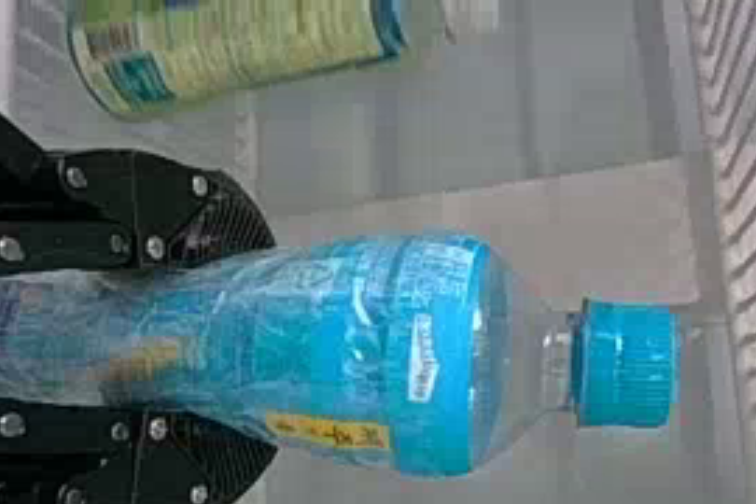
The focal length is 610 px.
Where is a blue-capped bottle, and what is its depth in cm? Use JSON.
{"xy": [371, 351], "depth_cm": 12.5}
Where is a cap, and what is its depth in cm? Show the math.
Position in the image: (628, 385)
Endpoints: (624, 423), (630, 306)
Size in pixels = sqrt((630 - 624)^2 + (423 - 306)^2) = 117 px
Physical size: about 2.8 cm
Distance = focal length * physical size / size in pixels = 610 * 2.8 / 117 = 14.6 cm
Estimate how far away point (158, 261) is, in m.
0.15
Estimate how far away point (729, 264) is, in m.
0.31
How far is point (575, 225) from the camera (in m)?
0.35
